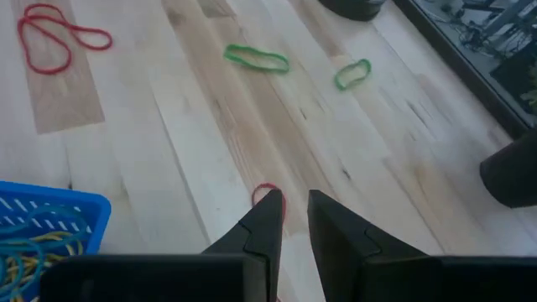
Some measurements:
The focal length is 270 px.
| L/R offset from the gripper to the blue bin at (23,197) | Left by 13.8 cm |
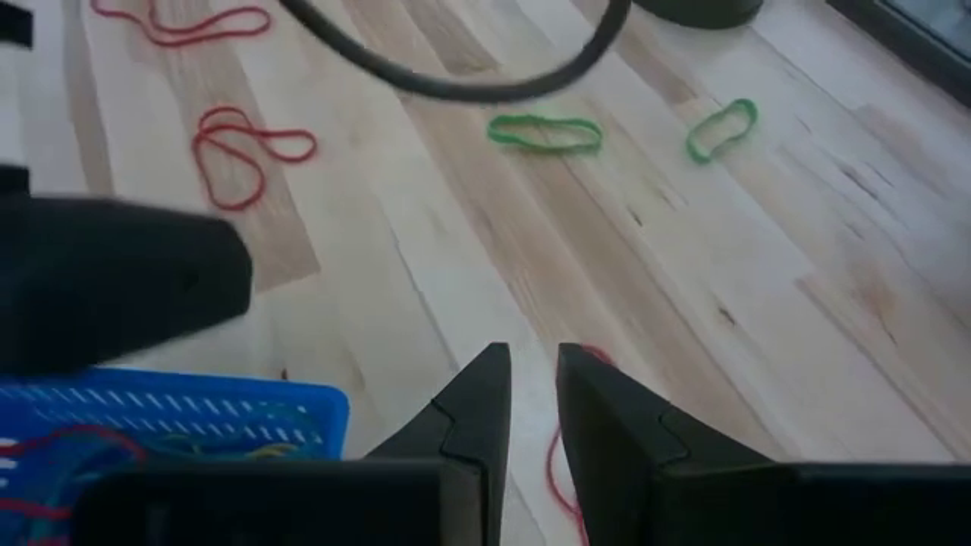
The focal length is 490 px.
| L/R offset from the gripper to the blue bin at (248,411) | Left by 10.3 cm |
